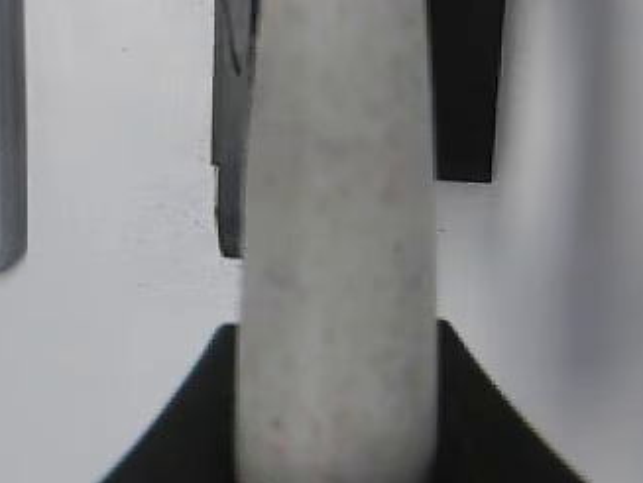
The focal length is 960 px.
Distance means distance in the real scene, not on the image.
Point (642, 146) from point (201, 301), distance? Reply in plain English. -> I'd say 132 mm.
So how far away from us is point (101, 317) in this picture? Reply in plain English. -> Approximately 289 mm.
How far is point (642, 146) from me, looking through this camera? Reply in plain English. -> I'd estimate 258 mm.
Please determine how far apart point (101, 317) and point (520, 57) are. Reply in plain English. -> About 142 mm apart.
